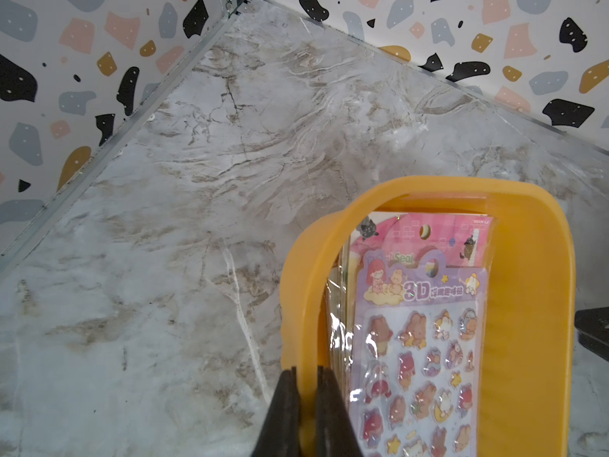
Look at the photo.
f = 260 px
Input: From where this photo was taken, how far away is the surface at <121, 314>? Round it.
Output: 22 cm.
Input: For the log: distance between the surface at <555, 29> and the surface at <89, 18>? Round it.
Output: ~52 cm
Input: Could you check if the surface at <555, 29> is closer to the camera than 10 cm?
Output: No
